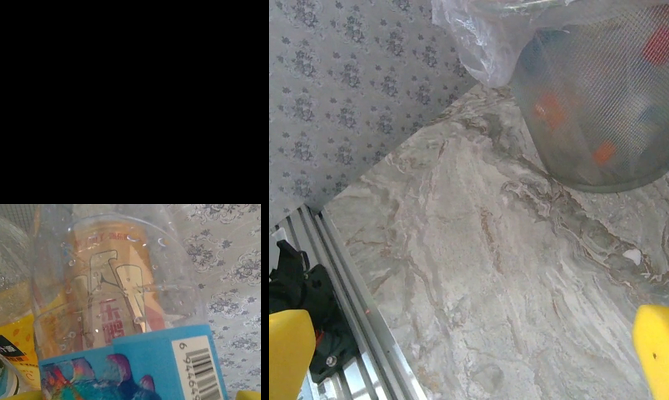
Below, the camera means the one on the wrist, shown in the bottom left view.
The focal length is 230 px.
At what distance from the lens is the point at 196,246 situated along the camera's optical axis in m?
0.341

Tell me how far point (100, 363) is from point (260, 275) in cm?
34.7

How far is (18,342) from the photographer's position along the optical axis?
137mm

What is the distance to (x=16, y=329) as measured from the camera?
0.133m

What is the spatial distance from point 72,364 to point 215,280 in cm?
34.2

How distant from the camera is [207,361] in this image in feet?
0.242

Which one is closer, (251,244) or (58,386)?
(58,386)

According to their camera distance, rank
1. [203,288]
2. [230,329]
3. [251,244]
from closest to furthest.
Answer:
[251,244], [203,288], [230,329]

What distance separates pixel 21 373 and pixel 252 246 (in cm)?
32.1

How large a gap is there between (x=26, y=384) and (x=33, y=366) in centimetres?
2.2

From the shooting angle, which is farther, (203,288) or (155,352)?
(203,288)

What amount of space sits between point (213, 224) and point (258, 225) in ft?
0.187

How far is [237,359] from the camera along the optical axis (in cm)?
49.5

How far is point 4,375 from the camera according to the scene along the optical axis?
143 millimetres

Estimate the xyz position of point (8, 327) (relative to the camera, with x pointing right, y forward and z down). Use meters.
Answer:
(-0.070, 0.131, 0.015)

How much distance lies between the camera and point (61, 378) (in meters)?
0.074

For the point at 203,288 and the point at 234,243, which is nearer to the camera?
the point at 234,243

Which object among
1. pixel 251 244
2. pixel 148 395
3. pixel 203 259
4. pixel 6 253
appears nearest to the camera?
pixel 148 395

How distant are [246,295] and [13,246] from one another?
35.7 centimetres

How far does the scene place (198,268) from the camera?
364 mm

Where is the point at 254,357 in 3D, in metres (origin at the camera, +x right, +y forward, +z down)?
(0.273, 0.476, 0.122)

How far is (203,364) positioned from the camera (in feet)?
0.237

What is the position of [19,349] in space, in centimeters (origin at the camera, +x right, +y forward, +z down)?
(-6.9, 14.1, 3.0)
